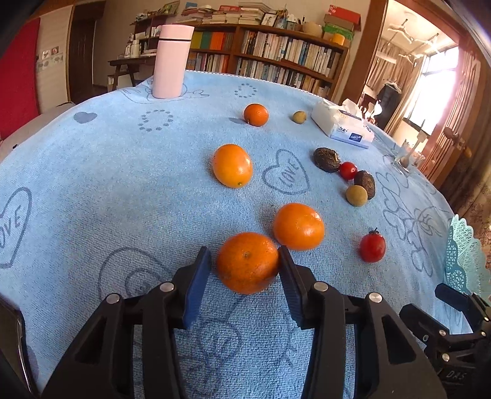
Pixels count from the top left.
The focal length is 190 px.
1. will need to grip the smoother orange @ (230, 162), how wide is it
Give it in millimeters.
35 millimeters
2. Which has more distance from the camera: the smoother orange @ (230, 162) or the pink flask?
the pink flask
